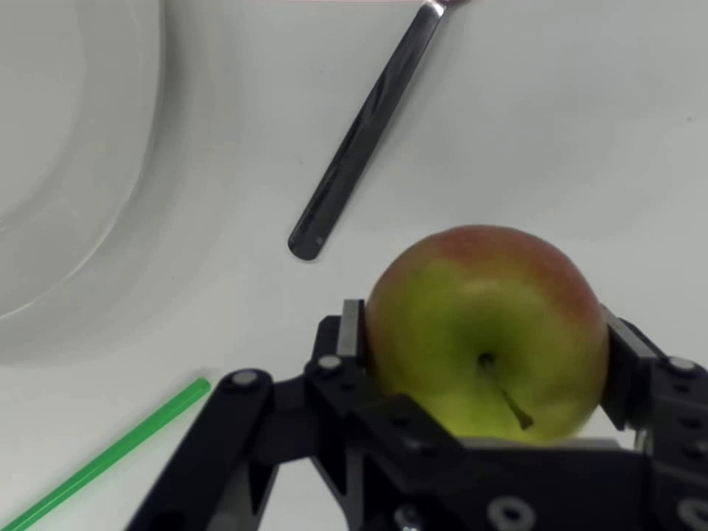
the green stick at [107, 458] → the apple at [488, 295] length: 23 cm
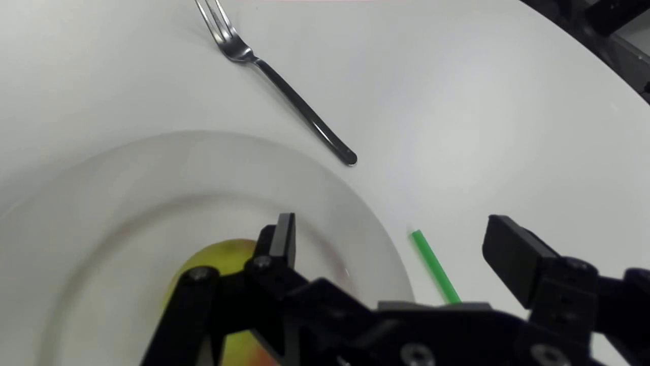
the fork at [287, 91] → the green stick at [435, 268] length: 20 cm
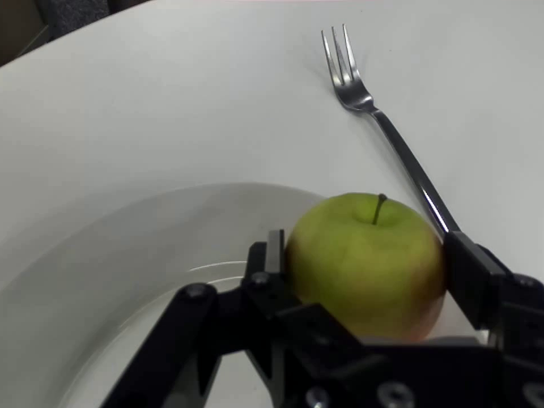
the spot at [48, 103] → the silver fork at [406, 153] length: 22 cm
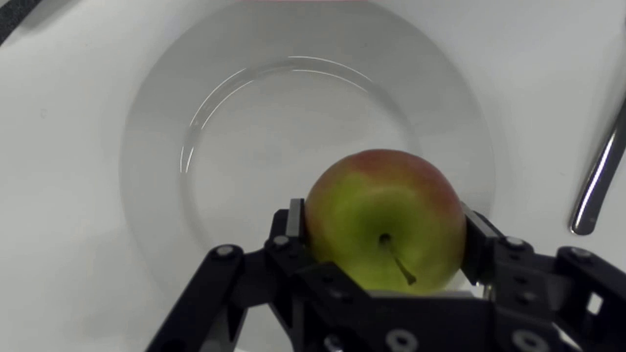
the white plate at [283, 142] → the apple at [386, 219] length: 13 cm
